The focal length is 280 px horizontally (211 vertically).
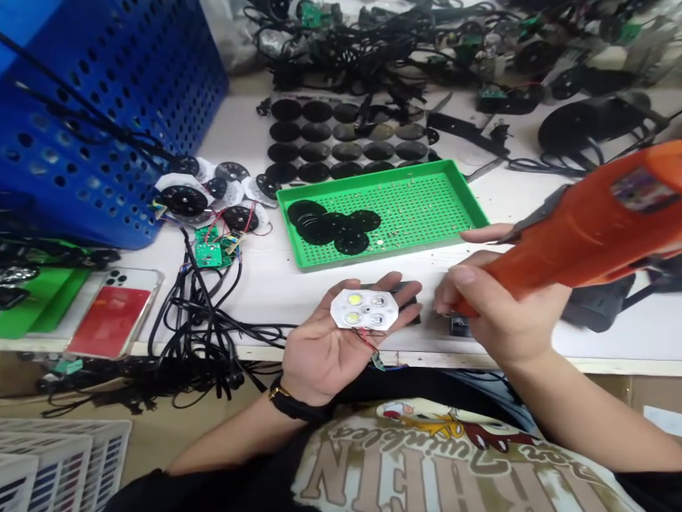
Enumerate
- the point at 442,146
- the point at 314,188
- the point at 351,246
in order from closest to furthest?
the point at 351,246, the point at 314,188, the point at 442,146

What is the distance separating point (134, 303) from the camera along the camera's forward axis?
0.40 meters

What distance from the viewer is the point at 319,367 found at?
0.768 feet

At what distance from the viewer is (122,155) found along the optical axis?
0.31 metres

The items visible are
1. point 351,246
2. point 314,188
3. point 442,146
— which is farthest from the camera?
point 442,146

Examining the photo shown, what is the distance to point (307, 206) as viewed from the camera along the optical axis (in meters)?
0.40

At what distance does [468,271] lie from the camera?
15.7cm

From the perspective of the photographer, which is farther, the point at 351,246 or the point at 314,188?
the point at 314,188

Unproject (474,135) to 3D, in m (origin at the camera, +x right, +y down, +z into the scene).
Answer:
(0.201, -0.236, 0.446)

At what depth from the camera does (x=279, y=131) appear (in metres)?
0.47

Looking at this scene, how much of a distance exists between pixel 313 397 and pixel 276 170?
40.4 cm

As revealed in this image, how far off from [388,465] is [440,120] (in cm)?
55.0

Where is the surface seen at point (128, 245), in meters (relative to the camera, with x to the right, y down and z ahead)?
(-0.284, -0.017, 0.383)

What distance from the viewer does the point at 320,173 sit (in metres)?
0.44

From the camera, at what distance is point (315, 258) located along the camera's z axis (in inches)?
14.39

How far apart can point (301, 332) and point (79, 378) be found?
71.6 cm

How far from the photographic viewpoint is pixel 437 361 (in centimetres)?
29.9

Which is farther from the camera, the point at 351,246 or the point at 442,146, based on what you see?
the point at 442,146

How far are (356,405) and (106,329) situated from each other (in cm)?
36.5

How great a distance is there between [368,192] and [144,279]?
13.38 inches

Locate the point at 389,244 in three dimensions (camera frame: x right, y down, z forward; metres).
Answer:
(0.064, -0.020, 0.368)

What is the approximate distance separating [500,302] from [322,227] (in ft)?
0.89
